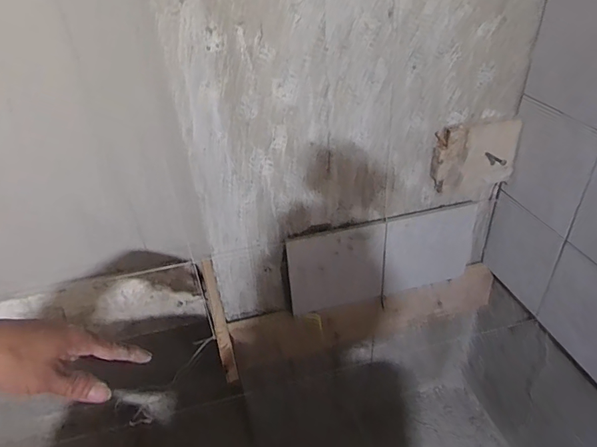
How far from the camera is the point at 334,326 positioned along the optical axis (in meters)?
0.721

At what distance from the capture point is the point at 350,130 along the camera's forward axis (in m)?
0.549

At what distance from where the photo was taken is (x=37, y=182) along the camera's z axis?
0.696m

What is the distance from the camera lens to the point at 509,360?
76.9 cm

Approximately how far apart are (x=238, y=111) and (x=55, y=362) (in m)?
0.319

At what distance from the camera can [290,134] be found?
1.743ft

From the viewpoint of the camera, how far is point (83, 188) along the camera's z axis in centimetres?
71.8

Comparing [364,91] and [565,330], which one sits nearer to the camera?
[364,91]

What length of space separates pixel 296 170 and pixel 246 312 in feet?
0.858

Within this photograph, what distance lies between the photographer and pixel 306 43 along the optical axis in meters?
0.478

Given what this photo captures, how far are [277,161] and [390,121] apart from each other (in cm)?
15.6

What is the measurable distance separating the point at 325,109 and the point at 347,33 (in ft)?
0.289

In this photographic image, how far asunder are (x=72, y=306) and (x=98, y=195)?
0.232 meters

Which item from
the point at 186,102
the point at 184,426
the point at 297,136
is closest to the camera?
the point at 186,102

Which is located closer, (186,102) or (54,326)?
(54,326)

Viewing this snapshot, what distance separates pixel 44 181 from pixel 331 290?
497mm

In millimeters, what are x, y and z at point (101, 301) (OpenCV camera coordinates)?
(-374, 149, 813)

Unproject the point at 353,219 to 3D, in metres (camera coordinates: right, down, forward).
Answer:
(0.081, -0.005, 0.632)

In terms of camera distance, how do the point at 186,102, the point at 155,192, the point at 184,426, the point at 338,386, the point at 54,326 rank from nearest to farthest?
the point at 54,326 → the point at 186,102 → the point at 155,192 → the point at 338,386 → the point at 184,426

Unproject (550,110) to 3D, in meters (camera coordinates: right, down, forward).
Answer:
(0.324, -0.145, 0.549)

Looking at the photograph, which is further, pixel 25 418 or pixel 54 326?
pixel 25 418

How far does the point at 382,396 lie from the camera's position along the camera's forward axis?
0.899m

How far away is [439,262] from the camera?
689mm
